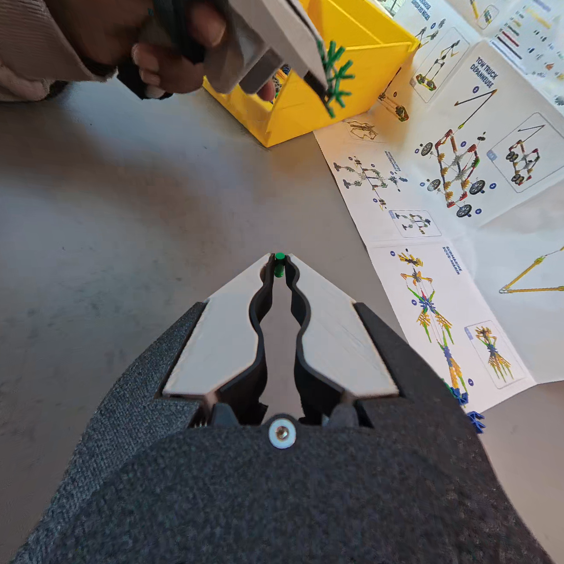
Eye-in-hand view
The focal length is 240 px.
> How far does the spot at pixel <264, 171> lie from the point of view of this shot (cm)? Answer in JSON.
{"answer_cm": 27.7}
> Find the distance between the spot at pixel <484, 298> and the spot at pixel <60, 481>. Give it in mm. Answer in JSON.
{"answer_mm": 412}
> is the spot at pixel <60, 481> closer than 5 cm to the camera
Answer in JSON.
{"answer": false}
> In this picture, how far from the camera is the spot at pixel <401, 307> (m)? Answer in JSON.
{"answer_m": 0.249}
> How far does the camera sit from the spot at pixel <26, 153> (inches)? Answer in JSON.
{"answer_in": 7.7}
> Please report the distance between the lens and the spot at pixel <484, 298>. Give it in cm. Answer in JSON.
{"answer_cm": 29.3}
